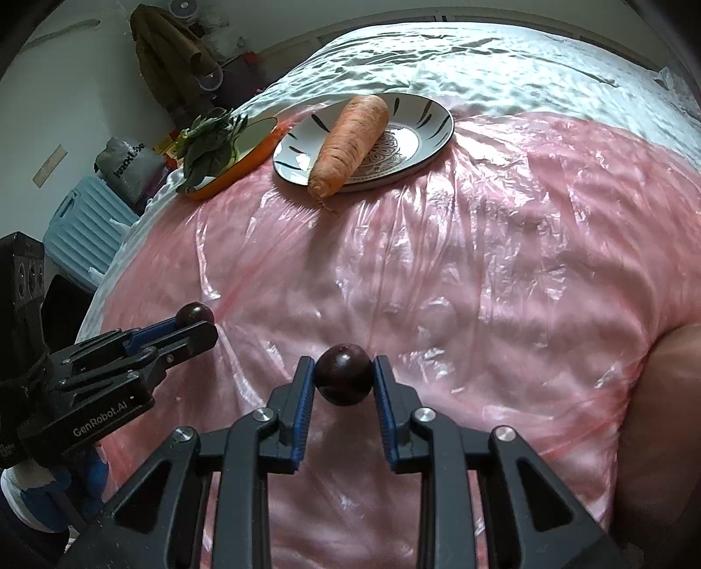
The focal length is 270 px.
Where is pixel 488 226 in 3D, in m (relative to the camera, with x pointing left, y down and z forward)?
(-0.087, -0.040, 0.142)

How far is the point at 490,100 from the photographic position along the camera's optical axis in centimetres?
21.0

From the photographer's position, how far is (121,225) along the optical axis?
35.76 inches

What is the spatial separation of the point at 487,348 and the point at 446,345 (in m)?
0.021

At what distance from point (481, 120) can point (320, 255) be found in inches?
8.21

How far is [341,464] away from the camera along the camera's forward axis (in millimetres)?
113

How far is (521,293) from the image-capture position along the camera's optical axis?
0.389ft

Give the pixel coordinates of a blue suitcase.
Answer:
[83, 228]

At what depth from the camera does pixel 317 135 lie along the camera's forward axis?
0.961ft

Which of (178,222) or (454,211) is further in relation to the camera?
(178,222)

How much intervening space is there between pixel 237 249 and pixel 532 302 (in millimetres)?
212

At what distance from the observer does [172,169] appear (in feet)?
4.019

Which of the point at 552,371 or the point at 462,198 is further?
the point at 462,198

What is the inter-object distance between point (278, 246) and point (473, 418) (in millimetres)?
170

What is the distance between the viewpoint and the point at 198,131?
0.269 meters

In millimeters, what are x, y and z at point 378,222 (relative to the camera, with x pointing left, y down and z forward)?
(-24, -47, 176)

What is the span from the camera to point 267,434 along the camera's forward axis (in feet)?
0.233

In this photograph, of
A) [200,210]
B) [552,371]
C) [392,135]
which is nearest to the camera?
[552,371]
